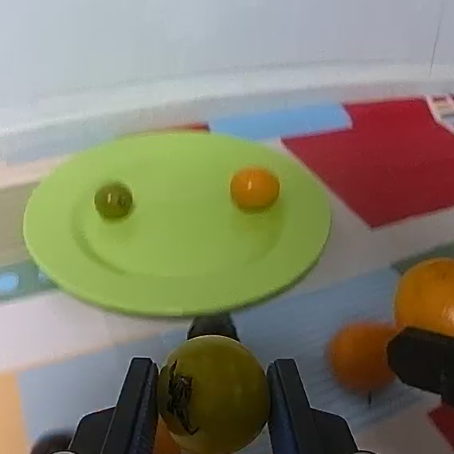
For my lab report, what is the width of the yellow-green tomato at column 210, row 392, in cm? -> 2.5 cm
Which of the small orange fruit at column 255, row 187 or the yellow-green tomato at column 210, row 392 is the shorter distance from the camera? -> the yellow-green tomato
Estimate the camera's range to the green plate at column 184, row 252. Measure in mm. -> 333 mm
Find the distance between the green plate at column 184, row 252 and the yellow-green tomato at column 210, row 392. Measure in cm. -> 23.1 cm
